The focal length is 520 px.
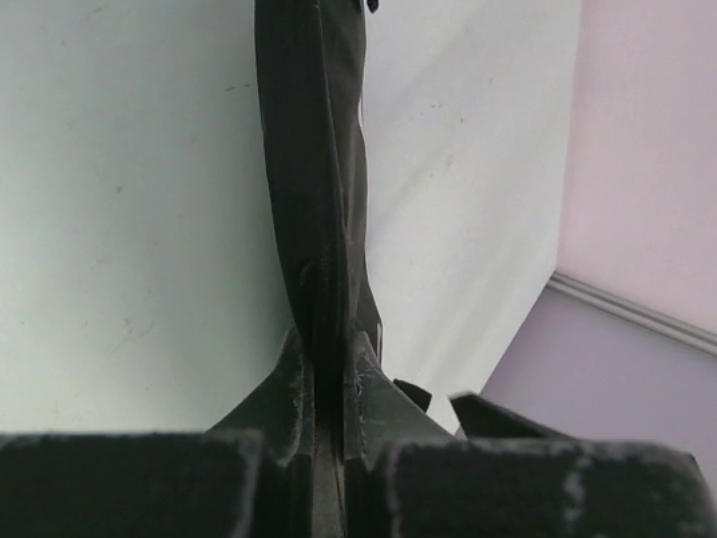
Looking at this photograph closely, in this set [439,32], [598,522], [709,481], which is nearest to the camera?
[598,522]

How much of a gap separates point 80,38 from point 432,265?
38.5 cm

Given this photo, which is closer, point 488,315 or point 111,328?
point 111,328

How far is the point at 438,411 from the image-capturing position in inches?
28.88

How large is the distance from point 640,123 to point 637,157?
0.057 meters

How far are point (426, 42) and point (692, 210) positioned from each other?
0.550 meters

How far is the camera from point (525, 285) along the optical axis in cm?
85.7

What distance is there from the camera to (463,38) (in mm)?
402

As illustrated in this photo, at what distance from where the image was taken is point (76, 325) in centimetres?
23.0

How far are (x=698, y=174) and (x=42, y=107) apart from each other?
73.6 cm

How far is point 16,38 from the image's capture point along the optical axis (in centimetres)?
17.1

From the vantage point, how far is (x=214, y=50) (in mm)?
233

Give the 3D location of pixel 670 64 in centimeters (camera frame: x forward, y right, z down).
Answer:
(58.5, 34.2, -22.4)

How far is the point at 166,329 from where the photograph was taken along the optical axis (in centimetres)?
27.3

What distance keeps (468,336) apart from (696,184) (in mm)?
351

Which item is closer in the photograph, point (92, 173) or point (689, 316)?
point (92, 173)

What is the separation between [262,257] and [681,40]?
1.713ft

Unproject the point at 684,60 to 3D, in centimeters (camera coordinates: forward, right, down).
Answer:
(57.5, 35.1, -22.4)

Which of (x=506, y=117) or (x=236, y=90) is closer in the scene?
(x=236, y=90)

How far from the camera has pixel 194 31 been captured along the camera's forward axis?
22.2cm

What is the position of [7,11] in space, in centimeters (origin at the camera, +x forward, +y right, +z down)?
(16.7, -11.5, -8.4)

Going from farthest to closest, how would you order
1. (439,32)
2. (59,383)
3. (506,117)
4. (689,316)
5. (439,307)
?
(689,316), (439,307), (506,117), (439,32), (59,383)

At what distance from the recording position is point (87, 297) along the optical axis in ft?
0.751
